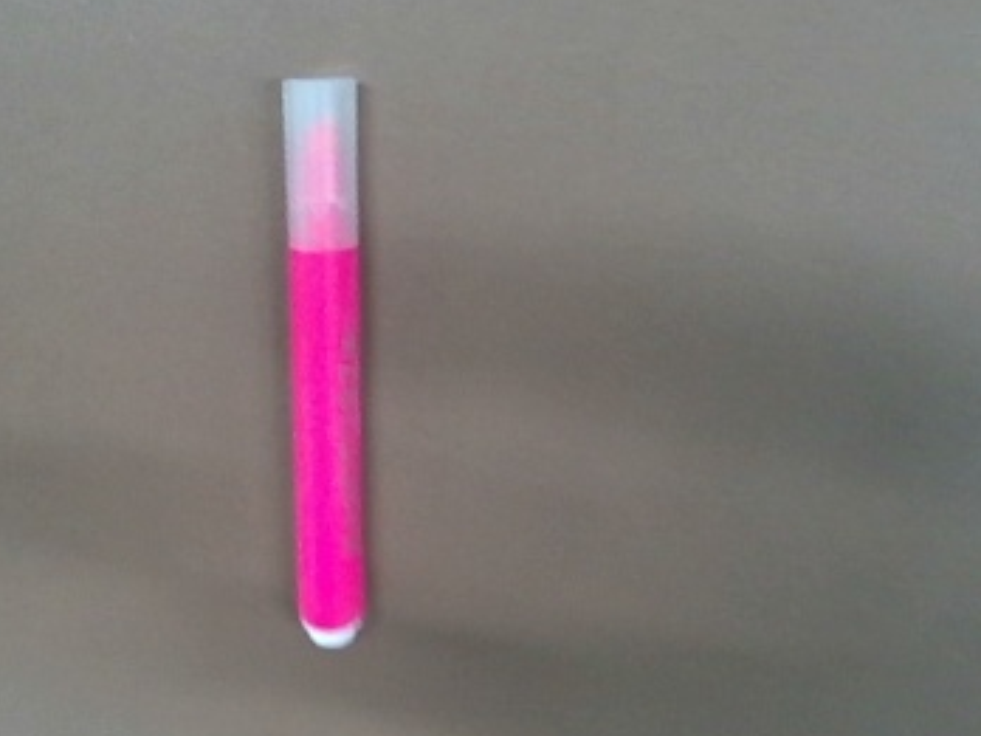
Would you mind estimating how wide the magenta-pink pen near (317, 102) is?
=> About 1.6 cm, judging by the image.
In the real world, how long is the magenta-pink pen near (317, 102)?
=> I'd say 13.1 cm.
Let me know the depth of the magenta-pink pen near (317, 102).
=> 22.5 cm.
